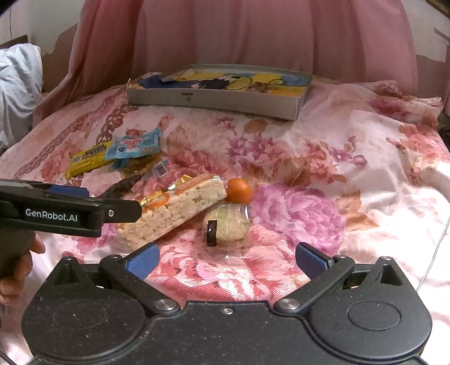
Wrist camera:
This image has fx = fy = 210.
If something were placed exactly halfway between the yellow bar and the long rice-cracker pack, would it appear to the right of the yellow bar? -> Yes.
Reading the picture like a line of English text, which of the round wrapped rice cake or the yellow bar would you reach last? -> The round wrapped rice cake.
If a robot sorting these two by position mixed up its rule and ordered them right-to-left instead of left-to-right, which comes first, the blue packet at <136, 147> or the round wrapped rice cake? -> The round wrapped rice cake.
